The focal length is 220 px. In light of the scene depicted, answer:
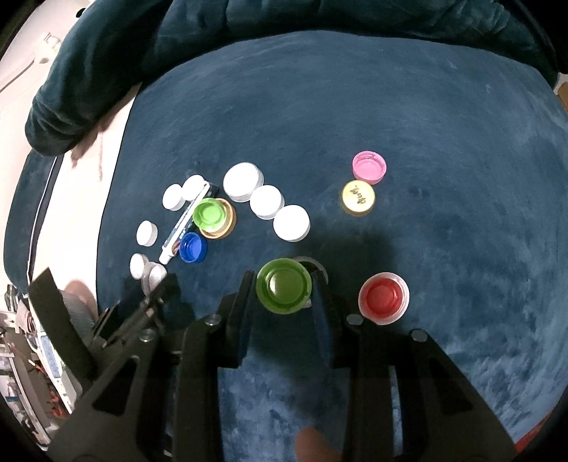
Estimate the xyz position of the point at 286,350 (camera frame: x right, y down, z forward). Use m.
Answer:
(0.005, 0.105, 0.165)

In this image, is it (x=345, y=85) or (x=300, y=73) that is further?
(x=300, y=73)

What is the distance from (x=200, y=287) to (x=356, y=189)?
172mm

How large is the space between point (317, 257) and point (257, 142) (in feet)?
0.458

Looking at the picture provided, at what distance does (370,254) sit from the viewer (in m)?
0.168

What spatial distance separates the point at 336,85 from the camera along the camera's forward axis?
0.219 meters

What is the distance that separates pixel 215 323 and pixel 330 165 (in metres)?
0.169

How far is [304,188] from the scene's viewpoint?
199 millimetres

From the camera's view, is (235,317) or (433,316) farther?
(433,316)

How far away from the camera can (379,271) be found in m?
0.162

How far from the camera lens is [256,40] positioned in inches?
11.35

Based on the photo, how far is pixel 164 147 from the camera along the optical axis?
276 mm

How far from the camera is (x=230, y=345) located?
7.0 centimetres

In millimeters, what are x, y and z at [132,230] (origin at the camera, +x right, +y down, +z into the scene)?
(-206, 5, 253)

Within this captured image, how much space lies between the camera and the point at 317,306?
9.9 centimetres

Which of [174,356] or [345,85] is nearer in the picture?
[174,356]

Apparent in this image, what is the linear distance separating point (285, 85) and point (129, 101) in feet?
1.349

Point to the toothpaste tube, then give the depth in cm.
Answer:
(183, 227), 21.0 cm
